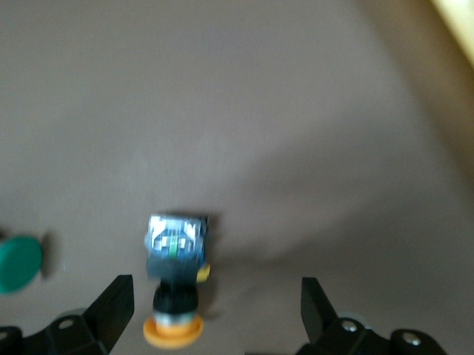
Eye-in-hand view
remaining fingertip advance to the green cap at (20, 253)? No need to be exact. About 0.04m
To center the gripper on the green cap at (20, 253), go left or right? Left
